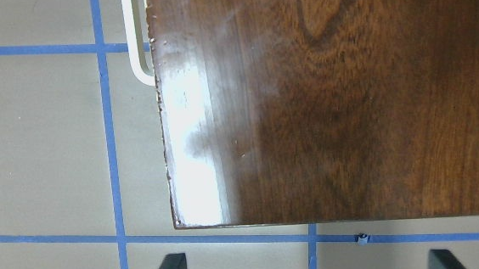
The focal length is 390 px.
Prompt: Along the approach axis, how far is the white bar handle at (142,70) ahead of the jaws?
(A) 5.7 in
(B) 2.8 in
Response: (A)

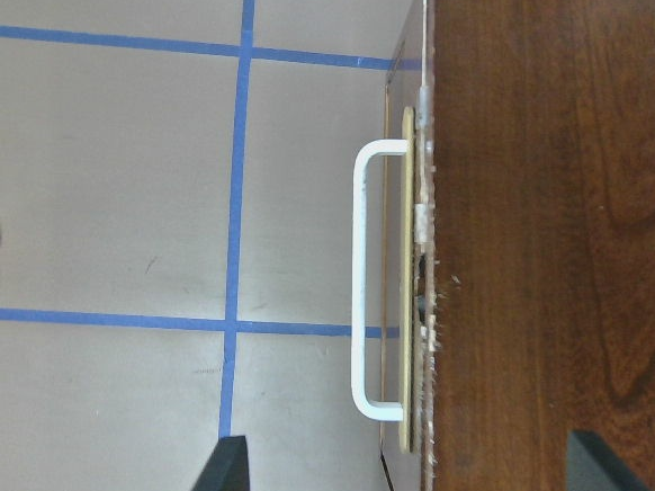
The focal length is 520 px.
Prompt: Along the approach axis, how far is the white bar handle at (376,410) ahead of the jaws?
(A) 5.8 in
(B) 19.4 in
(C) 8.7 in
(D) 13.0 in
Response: (A)

